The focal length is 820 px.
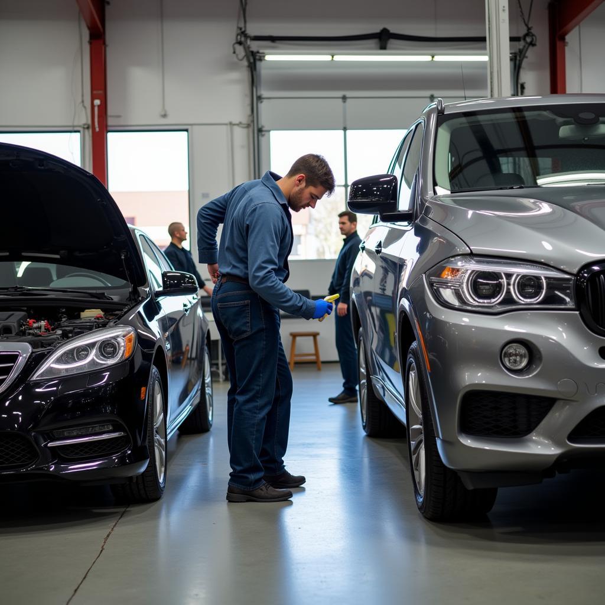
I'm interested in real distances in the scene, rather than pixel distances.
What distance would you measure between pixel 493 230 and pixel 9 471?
2.07 m

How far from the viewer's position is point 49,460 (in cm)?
326

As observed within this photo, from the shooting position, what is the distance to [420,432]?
318 centimetres

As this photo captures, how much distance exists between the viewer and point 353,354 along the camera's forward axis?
7910mm

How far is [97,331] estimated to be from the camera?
137 inches

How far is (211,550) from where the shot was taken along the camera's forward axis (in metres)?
3.06

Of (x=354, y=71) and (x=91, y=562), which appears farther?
(x=354, y=71)

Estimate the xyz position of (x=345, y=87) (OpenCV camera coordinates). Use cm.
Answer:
(67, -334, 1273)

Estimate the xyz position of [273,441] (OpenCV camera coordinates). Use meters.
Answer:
(-0.14, 0.69, 4.05)

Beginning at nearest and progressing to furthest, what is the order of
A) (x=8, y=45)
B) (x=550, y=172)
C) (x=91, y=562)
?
(x=91, y=562) → (x=550, y=172) → (x=8, y=45)

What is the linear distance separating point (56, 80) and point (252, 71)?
296 centimetres

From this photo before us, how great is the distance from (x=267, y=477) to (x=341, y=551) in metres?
1.14

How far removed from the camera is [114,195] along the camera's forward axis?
12398 millimetres

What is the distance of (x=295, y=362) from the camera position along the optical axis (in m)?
12.2

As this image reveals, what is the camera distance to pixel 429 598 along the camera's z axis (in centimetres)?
245

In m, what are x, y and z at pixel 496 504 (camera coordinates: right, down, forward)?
(0.83, 0.86, 3.50)

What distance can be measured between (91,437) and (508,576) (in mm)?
1692

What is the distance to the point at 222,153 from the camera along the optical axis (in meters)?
12.5

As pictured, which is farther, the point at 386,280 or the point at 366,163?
the point at 366,163

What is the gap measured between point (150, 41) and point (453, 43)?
15.4 ft

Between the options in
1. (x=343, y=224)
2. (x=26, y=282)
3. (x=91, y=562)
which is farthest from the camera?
(x=343, y=224)

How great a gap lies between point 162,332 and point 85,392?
2.82 feet
